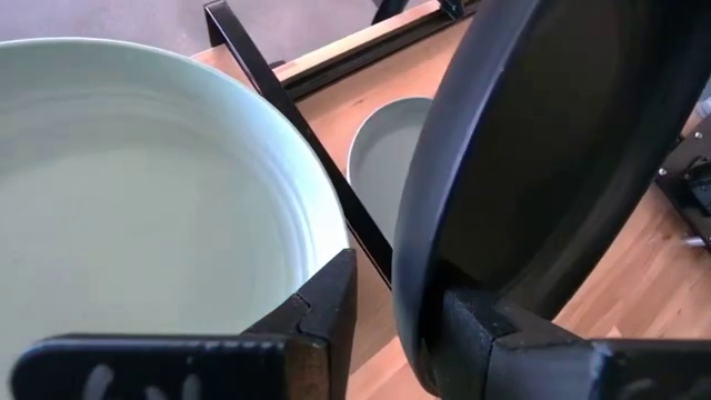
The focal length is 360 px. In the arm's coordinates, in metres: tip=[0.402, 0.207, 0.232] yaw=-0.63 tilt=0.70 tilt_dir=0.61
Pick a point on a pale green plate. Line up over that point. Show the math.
Pale green plate: pixel (146, 211)
Spot straight below the gripper: (391, 265)
Offset right in the image ≈ -0.091 m
Offset up in the image ≈ 0.031 m
Image right, in the arm's axes = (cos(yaw), sin(yaw)) = (cos(-0.63), sin(-0.63)) = (0.808, -0.589)
Image up, in the arm's axes = (-sin(yaw), cos(yaw)) = (0.589, 0.808)
Move = offset right * image right + offset up * image up = -0.091 * (0.808, -0.589) + 0.031 * (0.589, 0.808) = (-0.055, 0.079) m
Target = tip + move = (0.402, 0.207) + (-0.055, 0.079) = (0.347, 0.286) m
Length of the move = sqrt((-0.055)^2 + 0.079^2) = 0.096 m
Already lined up (within 0.02 m)? 0.096 >= 0.02, so no
